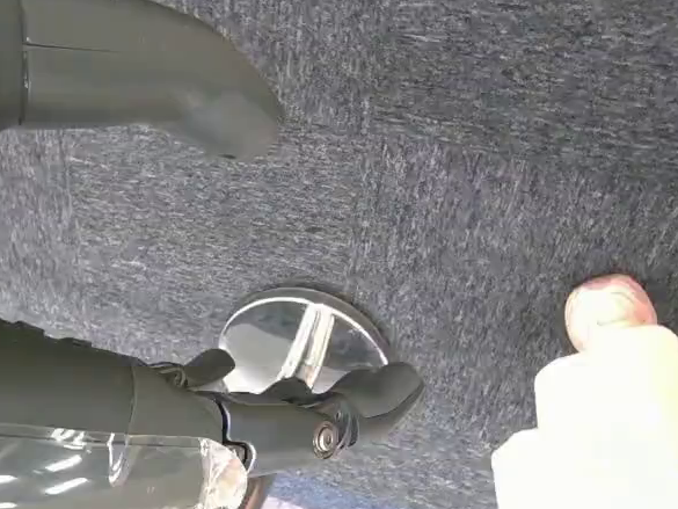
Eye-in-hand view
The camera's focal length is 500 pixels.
Input: how far the point at (x=349, y=14) from the point at (x=281, y=171)
Use inches. Number only.
Output: 9.5
Input: Tell me the distance from the viewpoint to the point at (x=518, y=350). Use inches. Number only.
Output: 32.7
Input: Judge whether the point at (x=281, y=171) lies more than 74 inches away from the camera. Return a boolean.
Output: false
